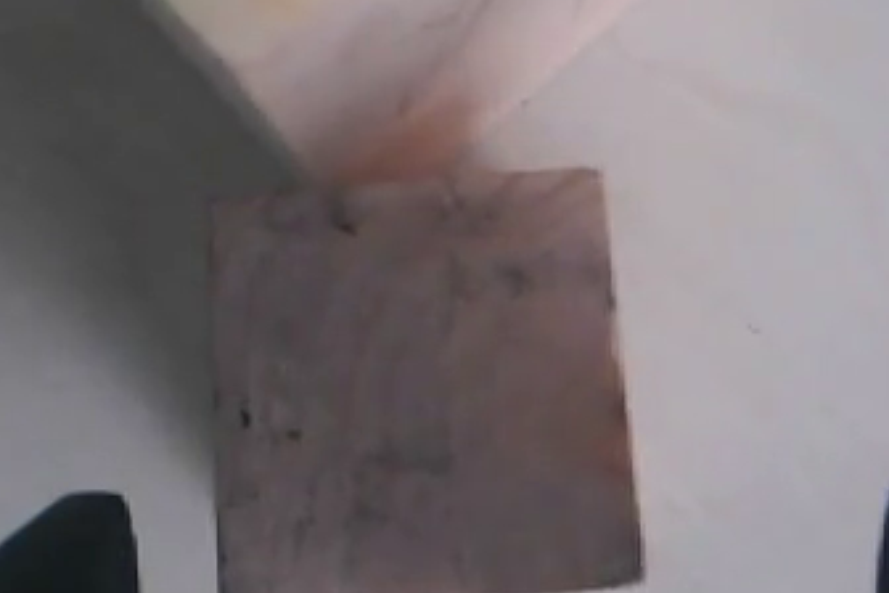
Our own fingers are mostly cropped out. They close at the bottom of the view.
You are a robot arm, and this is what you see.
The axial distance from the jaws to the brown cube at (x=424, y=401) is 5 mm.
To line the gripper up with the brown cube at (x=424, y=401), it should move 8 mm left and 16 mm up.
